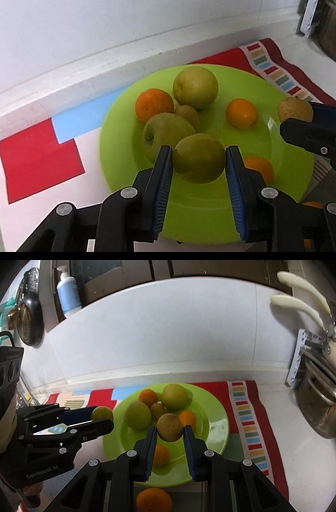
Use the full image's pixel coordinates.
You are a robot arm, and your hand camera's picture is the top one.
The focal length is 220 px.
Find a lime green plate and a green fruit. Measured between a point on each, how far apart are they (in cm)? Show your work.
Lime green plate: pixel (212, 214), depth ≈ 16.2 cm
Green fruit: pixel (200, 157), depth ≈ 10.9 cm
Offset in the image plane ≈ 6.7 cm
Depth offset = 16.2 - 10.9 = 5.3 cm
Straight-line distance = √(offset in the image plane² + depth offset²) = √(6.7² + 5.3²) = 8.5 cm
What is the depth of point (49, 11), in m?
0.174
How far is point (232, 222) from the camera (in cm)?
15.5
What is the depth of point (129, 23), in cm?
24.2
